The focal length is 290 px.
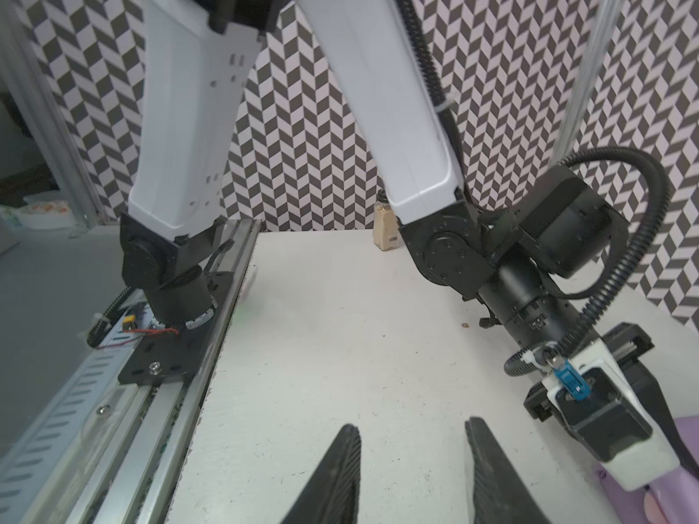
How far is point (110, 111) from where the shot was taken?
564mm

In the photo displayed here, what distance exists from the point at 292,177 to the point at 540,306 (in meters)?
0.54

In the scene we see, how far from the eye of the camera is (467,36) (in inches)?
21.98

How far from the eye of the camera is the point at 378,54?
184 mm

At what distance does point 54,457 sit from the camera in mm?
277

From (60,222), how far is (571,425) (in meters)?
0.84

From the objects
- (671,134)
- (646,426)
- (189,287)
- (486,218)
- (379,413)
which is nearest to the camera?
(646,426)

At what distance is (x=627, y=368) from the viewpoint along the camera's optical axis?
185 millimetres

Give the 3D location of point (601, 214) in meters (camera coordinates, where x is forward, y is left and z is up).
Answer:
(0.190, -0.177, 0.031)

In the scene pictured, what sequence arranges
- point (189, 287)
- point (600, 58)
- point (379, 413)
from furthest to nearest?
point (600, 58), point (189, 287), point (379, 413)

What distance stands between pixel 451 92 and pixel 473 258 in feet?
1.70

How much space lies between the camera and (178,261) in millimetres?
327

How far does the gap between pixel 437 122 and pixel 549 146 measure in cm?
65.8

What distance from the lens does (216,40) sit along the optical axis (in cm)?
21.5

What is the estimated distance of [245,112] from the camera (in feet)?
1.88

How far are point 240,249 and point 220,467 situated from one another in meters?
0.37

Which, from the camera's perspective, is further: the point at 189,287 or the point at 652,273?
the point at 652,273

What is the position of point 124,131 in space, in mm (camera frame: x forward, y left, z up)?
(581, 406, 223)

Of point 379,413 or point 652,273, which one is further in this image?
point 652,273

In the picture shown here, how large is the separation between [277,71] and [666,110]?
2.192ft

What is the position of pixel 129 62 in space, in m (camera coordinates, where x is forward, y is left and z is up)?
(0.529, 0.362, 0.311)

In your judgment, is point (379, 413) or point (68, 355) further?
point (68, 355)

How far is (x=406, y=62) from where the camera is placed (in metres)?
0.18
